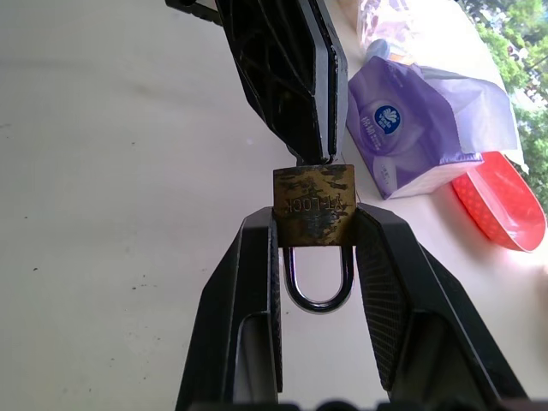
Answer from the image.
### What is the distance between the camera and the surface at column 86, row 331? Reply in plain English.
From the viewpoint of this photo, the surface at column 86, row 331 is 5.9 inches away.

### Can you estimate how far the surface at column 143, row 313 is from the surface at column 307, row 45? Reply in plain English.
Straight-line distance, the surface at column 307, row 45 to the surface at column 143, row 313: 5.7 inches.

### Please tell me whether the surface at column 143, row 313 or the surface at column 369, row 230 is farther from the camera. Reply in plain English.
As for the surface at column 143, row 313 and the surface at column 369, row 230, the farther away is the surface at column 143, row 313.

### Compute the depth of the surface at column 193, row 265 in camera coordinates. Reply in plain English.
From the viewpoint of this photo, the surface at column 193, row 265 is 7.4 inches away.

